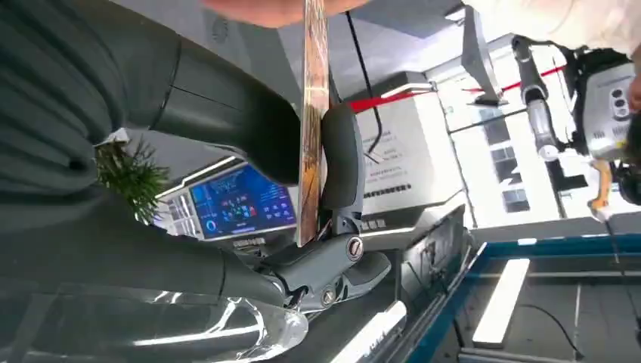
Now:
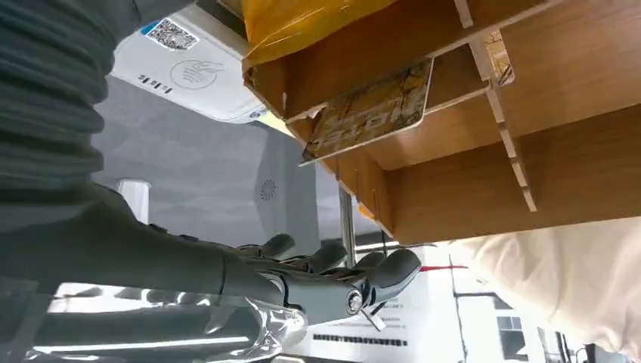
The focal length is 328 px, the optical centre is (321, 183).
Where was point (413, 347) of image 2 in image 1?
[416, 189]
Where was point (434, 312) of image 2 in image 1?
[432, 153]
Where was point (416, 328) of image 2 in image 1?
[417, 171]
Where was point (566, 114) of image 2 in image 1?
out of view
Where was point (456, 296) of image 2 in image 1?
[450, 134]
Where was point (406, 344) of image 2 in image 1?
[410, 187]
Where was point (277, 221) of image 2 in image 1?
[242, 61]
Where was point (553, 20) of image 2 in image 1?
out of view
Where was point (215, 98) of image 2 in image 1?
out of view
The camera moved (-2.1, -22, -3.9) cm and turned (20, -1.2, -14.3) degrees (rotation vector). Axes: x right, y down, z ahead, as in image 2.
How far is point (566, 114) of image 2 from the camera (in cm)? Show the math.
Match in image 1: out of view, so can't triangulate
Estimated depth ≈ 19.9 cm
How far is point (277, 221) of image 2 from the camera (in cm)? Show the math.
Match in image 1: (242, 61)
Lens distortion: small
With the camera's turn undone = (242, 61) rotated by (-20, 1.2, 14.3) degrees = (271, 166)
Parallax in y = 166 - 221 = -55 px
Pixels from centre = 166 - 183 = -17 px
Depth = (focal length * move down - pixels from centre * move ahead) / parallax = (328 * (-22) - (-17) * (-3.9)) / (-55) = (-7216 - 66.3) / (-55) = -7282.3 / (-55) = 132.4 cm
